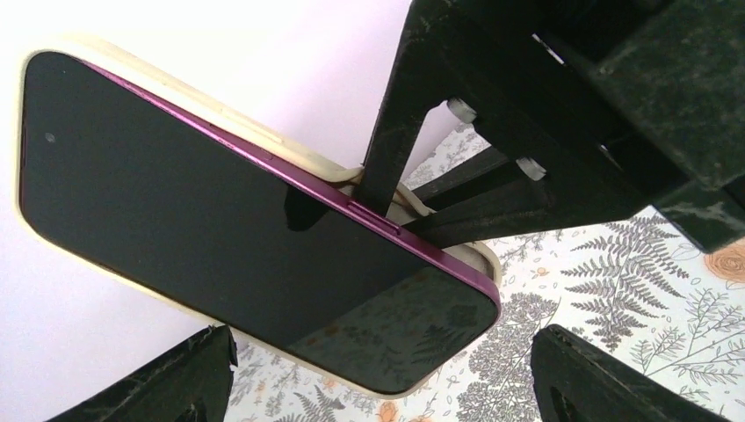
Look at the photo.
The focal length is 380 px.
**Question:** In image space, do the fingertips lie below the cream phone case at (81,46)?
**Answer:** Yes.

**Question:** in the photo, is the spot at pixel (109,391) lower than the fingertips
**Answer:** Yes.

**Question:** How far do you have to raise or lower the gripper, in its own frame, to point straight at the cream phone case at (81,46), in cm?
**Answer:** It's 6.9 cm up in the gripper's frame.

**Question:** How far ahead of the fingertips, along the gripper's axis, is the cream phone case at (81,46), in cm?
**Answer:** 2.3 cm in the pointing direction.

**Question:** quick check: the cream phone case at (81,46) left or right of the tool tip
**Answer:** My answer: left.

